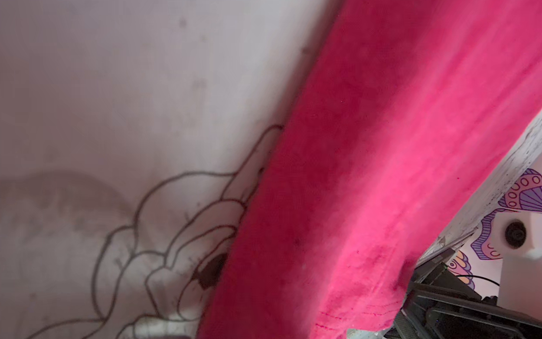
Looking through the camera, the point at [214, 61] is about 47 mm away.
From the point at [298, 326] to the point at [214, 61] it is 68 mm.
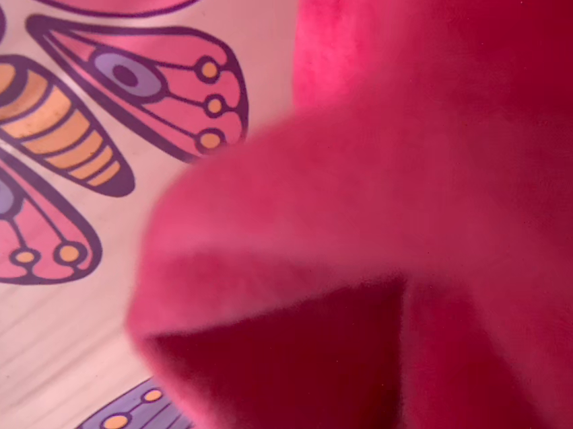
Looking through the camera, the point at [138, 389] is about 246 mm away.
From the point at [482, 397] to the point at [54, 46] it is 141 mm.
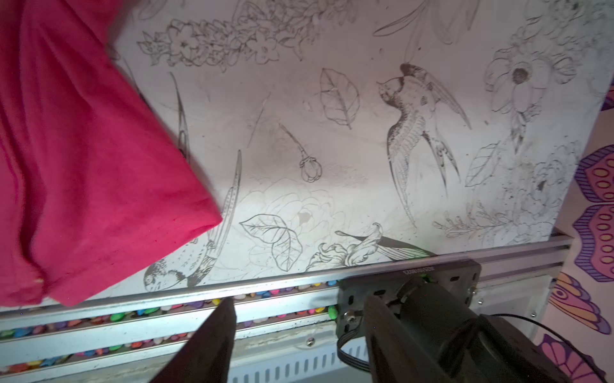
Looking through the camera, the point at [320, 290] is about 227 mm away.
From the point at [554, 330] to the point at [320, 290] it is 460 mm.
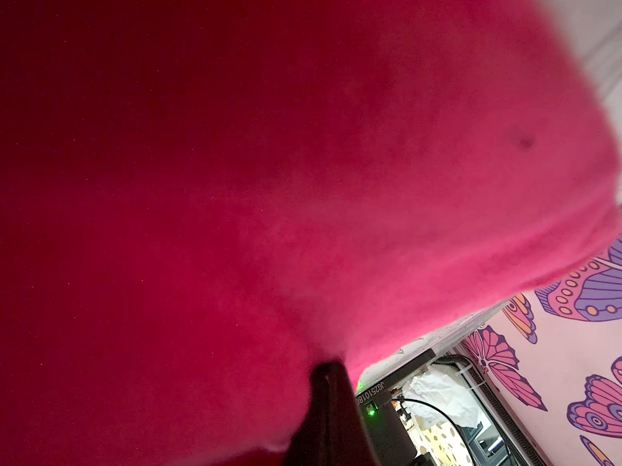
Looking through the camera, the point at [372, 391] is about 291 mm away.
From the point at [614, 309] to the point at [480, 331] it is 246 mm.
